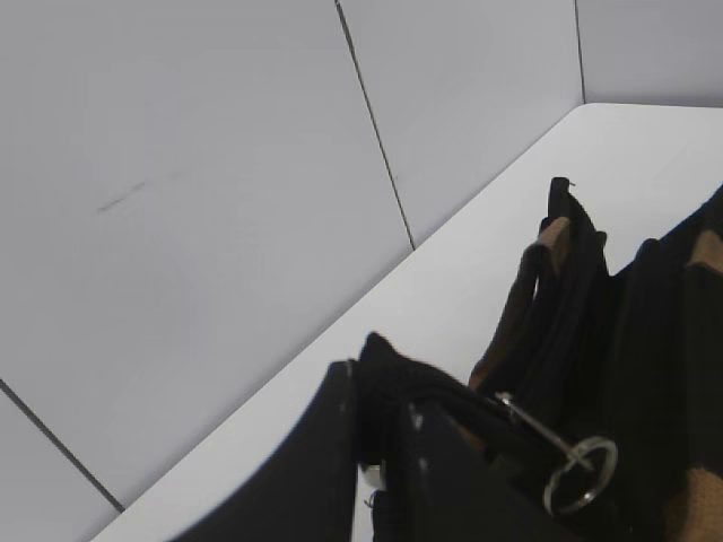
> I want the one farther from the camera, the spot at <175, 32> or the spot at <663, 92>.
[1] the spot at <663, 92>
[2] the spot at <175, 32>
1
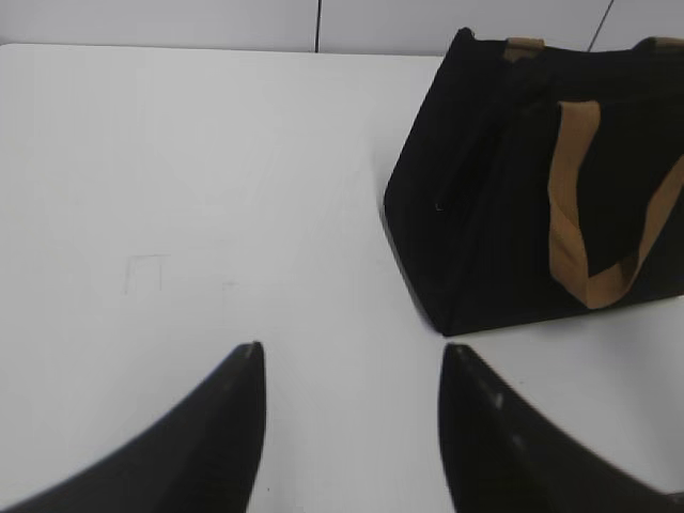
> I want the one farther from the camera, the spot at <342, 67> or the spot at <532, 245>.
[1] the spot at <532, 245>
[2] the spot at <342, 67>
2
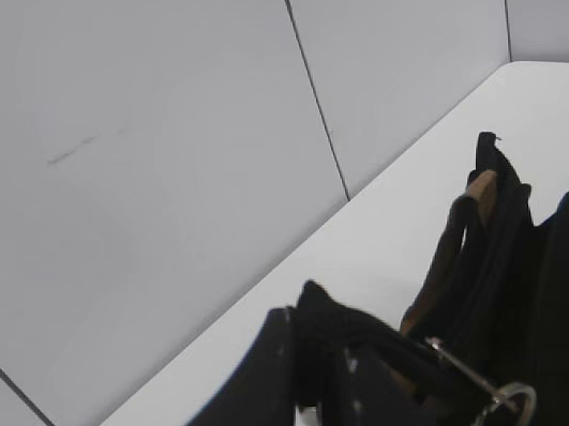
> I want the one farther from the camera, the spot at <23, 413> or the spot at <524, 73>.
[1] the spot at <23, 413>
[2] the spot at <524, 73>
2
